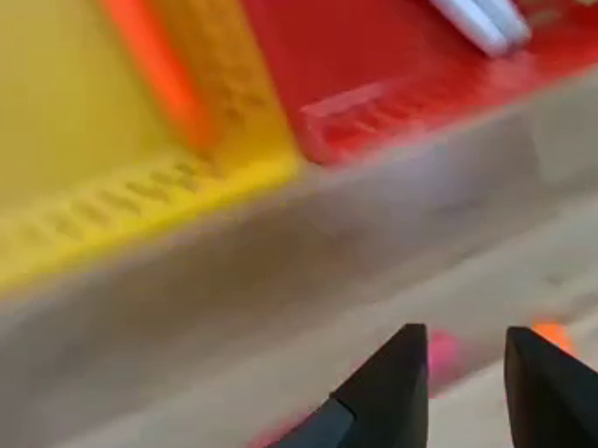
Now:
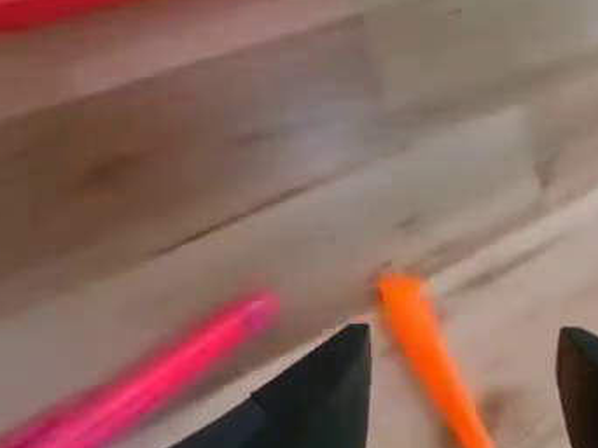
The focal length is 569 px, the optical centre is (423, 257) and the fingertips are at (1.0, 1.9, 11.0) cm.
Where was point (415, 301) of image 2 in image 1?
[561, 342]
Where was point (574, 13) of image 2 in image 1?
out of view
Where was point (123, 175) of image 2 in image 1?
[345, 245]
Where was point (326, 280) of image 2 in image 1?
[492, 323]
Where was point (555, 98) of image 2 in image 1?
out of view
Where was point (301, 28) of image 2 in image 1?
[484, 125]
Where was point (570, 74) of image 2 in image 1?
out of view
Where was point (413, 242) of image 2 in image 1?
[562, 292]
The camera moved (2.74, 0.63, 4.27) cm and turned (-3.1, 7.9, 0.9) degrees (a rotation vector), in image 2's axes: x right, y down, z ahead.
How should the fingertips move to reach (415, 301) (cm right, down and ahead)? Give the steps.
Same point in image 1: (561, 342)
Lens distortion: small
Corrected for the turn = (561, 342) rotated by (3.1, -7.9, -0.9) degrees = (481, 308)
Shift in x = 481 − 415 = 66 px
Pixels from centre = 481 − 423 = 58 px
Depth = (focal length × move right − pixels from centre × move ahead) ÷ shift = (569 × 2.74 − 58 × 4.27) ÷ 66 = (1559.06 − 247.66) ÷ 66 = 1311.4 ÷ 66 = 19.9 cm
Right of the camera = (x − centre x) × depth ÷ focal length = (415 − 423) × 19.9 ÷ 569 = -0.3 cm
Down from the camera = (y − centre y) × depth ÷ focal length = (301 − 257) × 19.9 ÷ 569 = 1.5 cm
Offset = (right, down, depth) − fingertips = (-0.3, 1.5, 19.9) − (1.0, 1.9, 11.0) = (-1.3, -0.4, 8.9) cm
Between the fingers? no
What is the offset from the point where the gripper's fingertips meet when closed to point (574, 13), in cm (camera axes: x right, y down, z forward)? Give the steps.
Same point in image 1: out of view, so can't triangulate
Estimated depth ≈ 21.1 cm
Right of the camera = (x − centre x) × depth ÷ focal length = (574 − 423) × 21.1 ÷ 569 = 5.6 cm
Down from the camera = (y − centre y) × depth ÷ focal length = (13 − 257) × 21.1 ÷ 569 = -9.0 cm
Offset = (right, down, depth) − fingertips = (5.6, -9.0, 21.1) − (1.0, 1.9, 11.0) = (4.6, -10.9, 10.1) cm
Between the fingers? no
